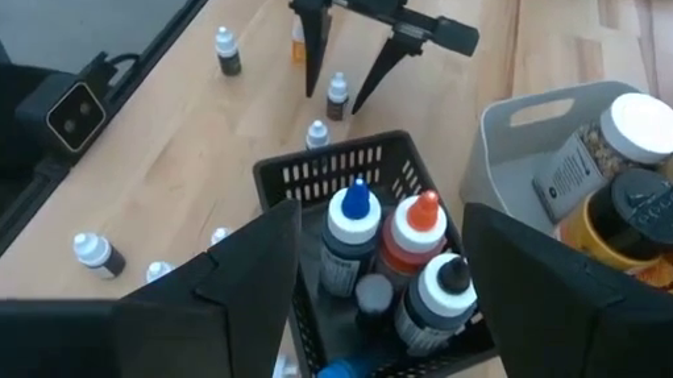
Prompt: What is the up/down distance the TCP must travel in the tool frame to align with the blue-capped bottle located at x=349, y=232? (Unit: cm) Tell me briefly.
Response: A correction of 6.4cm down.

Prompt: If you want to line up with the basket located at x=306, y=174, is it a left or a right move? Tell me briefly.
Response: Should be left.

Prompt: Quick check: fingertips to the basket located at x=306, y=174, along the approach axis, how far? (Unit: cm) Tell me briefly.
Response: Around 18.5cm forward.

Prompt: Need to know: does aligning with the blue-capped bottle located at x=349, y=232 require a leftward move of the jaws?
Response: yes

